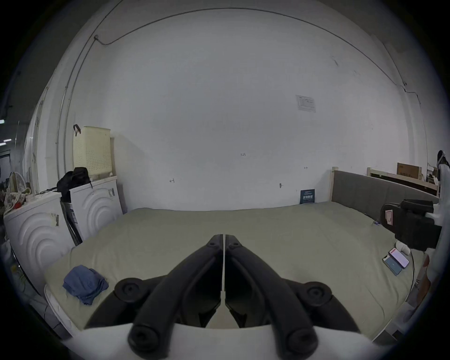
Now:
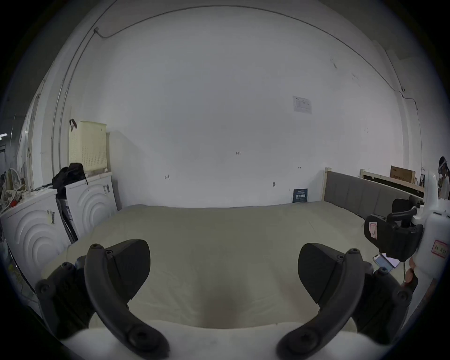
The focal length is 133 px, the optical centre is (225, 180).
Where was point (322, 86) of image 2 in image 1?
[325, 84]
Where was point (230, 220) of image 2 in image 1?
[236, 223]
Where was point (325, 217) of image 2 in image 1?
[333, 217]
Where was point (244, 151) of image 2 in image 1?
[249, 152]
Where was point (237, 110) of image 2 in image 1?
[241, 111]
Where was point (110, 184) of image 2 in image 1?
[115, 188]
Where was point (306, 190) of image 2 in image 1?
[313, 190]
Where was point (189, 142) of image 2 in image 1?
[194, 145]
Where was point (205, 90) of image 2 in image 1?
[208, 92]
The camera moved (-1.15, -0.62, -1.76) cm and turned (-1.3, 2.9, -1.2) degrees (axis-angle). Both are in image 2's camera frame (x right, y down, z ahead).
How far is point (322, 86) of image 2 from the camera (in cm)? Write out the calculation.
Match in image 1: (325, 84)
Lens distortion: too large to triangulate
Depth by eye ≈ 98.2 cm
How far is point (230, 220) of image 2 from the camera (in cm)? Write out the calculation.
Match in image 1: (236, 223)
Lens distortion: small
Without the rotation = (236, 223) rotated by (1.3, -2.9, 1.2) degrees = (228, 220)
Parallax in x = 228 - 230 = -2 px, too small to triangulate
Depth by eye ≈ 89.7 cm
